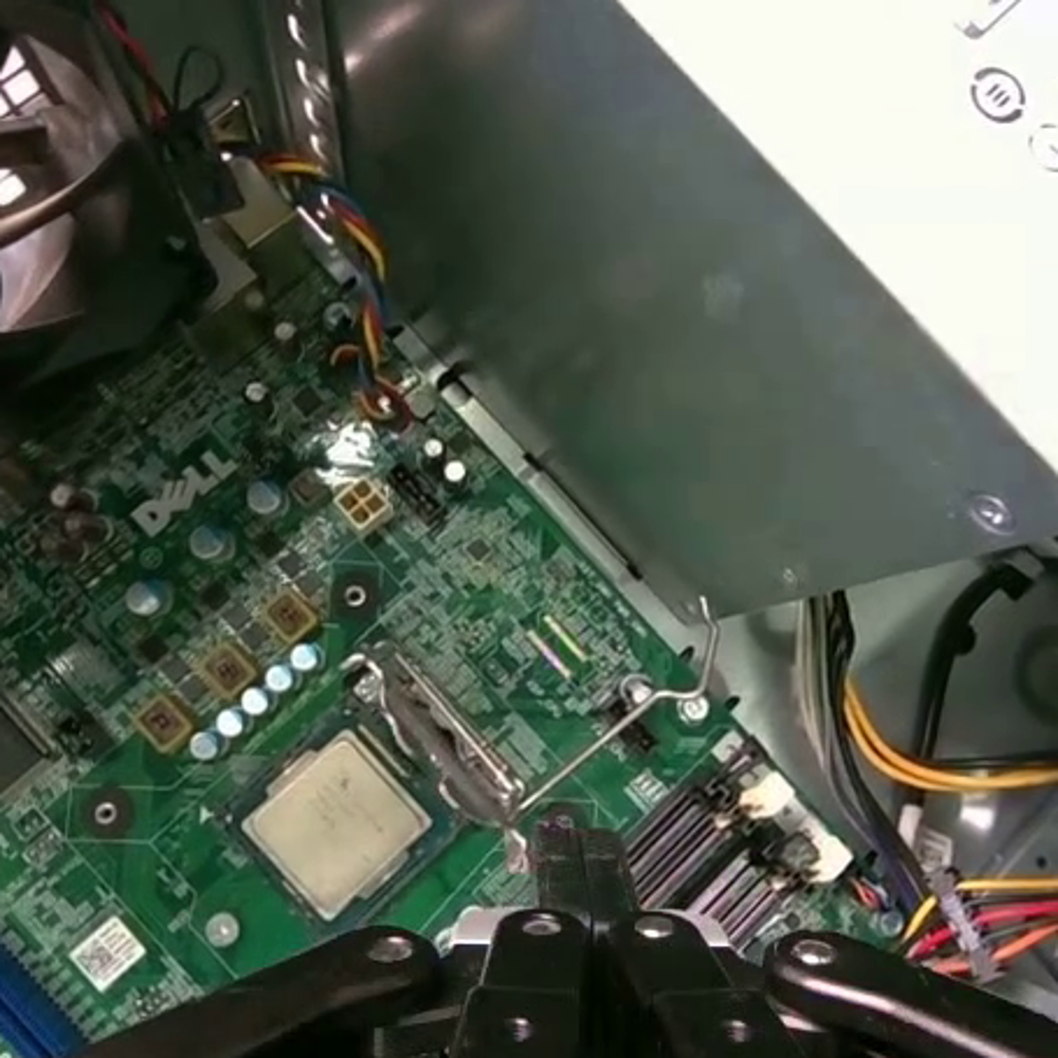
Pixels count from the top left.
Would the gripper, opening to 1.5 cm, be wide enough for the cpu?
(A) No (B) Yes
(A) No
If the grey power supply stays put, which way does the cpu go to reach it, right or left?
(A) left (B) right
(B) right
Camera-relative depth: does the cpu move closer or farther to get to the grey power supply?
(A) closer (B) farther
(A) closer
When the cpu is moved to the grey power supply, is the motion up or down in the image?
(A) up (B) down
(A) up
